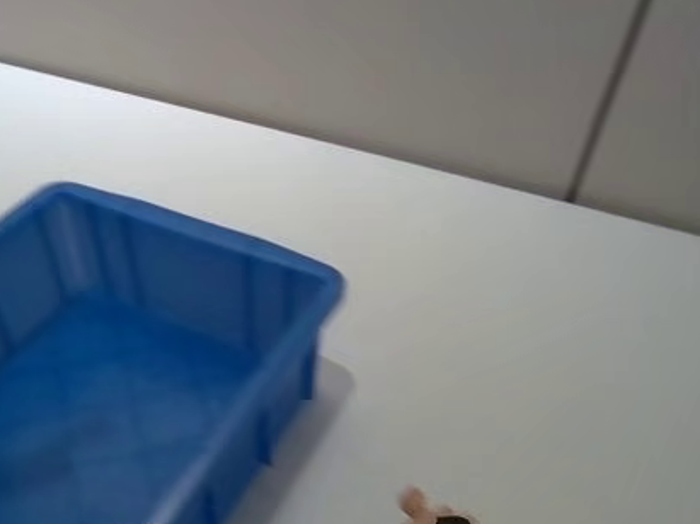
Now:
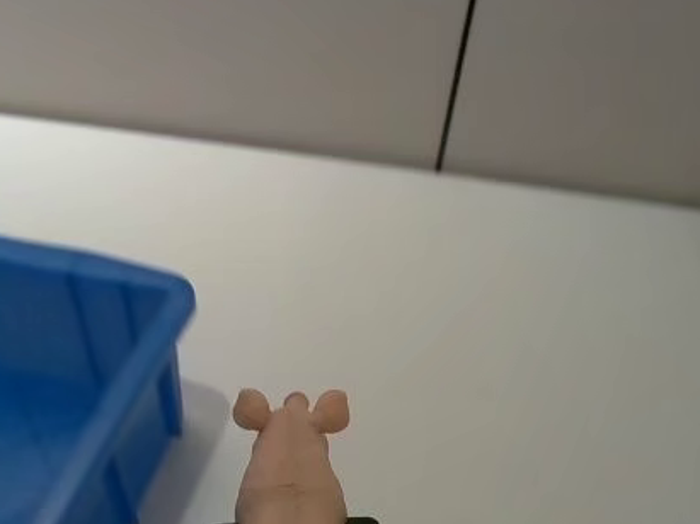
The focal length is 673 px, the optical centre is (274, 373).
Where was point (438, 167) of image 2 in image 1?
[571, 198]
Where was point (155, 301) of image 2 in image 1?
[313, 288]
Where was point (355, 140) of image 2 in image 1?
[498, 163]
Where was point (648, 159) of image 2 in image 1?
out of view
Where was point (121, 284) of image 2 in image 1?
[287, 270]
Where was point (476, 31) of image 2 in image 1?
[629, 76]
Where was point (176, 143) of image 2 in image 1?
[334, 149]
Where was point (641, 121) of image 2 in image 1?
out of view
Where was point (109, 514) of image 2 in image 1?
[254, 451]
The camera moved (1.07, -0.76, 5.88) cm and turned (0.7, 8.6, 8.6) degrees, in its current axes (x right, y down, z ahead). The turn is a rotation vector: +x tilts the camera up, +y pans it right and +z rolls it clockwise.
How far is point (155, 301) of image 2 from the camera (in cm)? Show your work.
In image 1: (313, 288)
Lens distortion: small
With the camera's turn undone = (313, 288) rotated by (-0.7, -8.6, -8.6) degrees = (200, 299)
Parallax in x = 200 - 155 = 45 px
Pixels from centre = 200 - 274 = -74 px
Depth = (focal length · move right - pixels from centre · move ahead) / parallax = (673 · 1.07 - (-74) · 5.88) / 45 = (720.11 - (-435.12)) / 45 = 1155.23 / 45 = 25.7 cm
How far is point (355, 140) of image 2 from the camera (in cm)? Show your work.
In image 1: (498, 163)
Lens distortion: small
With the camera's turn undone = (498, 163) rotated by (-0.7, -8.6, -8.6) degrees = (359, 156)
Parallax in y = 156 - 140 = 16 px
Pixels from centre = 156 - 373 = -217 px
Depth = (focal length · move down - pixels from centre · move ahead) / parallax = (673 · (-0.76) - (-217) · 5.88) / 16 = (-511.48 - (-1275.96)) / 16 = 764.48 / 16 = 47.8 cm
